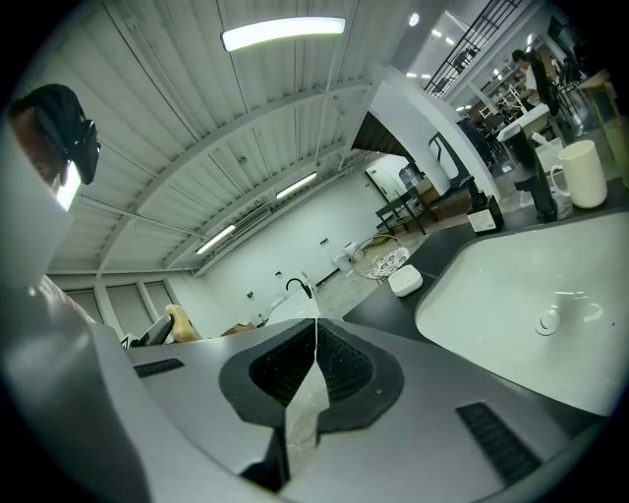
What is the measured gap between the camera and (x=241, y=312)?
158.57 inches

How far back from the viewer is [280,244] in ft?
13.971

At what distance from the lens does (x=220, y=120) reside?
4.198ft

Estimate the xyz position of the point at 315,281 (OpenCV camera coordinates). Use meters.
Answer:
(-0.004, 1.085, 4.263)

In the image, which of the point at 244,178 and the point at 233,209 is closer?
the point at 244,178

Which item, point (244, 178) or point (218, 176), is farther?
point (244, 178)

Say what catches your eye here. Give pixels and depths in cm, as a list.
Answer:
- dish (405,281): 32.5 cm

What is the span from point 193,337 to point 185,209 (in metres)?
2.917

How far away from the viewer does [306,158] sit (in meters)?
3.213

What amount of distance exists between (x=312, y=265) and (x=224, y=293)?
2.839 m

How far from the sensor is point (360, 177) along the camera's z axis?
179.71 inches

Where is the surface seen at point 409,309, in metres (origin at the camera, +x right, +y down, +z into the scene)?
(0.197, 0.139, 0.268)

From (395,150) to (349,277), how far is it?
384.9cm

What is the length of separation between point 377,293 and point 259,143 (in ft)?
8.769

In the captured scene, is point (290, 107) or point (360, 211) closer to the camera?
point (290, 107)

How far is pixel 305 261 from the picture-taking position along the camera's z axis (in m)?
4.287

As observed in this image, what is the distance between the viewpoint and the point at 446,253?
330 mm

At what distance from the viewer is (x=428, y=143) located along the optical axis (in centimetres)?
201.8
